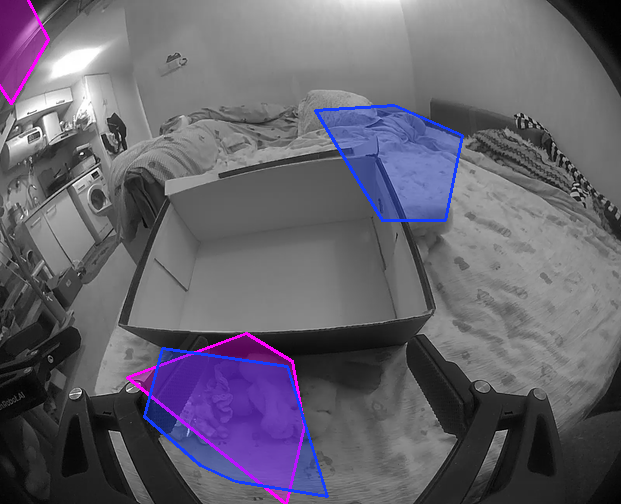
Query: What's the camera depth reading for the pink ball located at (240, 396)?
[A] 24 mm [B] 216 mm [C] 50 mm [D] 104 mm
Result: B
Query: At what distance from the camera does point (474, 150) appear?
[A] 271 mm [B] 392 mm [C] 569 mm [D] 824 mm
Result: D
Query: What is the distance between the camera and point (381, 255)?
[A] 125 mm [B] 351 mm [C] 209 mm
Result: B
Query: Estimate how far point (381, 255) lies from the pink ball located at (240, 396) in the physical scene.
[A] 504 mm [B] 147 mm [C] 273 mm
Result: C
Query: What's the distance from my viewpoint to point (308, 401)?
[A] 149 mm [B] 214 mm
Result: B
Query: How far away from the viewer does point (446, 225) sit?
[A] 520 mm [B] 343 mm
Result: B
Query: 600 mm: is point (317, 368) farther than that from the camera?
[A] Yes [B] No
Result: B
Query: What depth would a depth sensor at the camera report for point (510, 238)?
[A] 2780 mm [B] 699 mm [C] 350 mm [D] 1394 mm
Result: C
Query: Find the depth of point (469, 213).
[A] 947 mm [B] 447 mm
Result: B
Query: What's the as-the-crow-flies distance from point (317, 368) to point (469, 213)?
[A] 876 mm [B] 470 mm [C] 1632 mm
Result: B
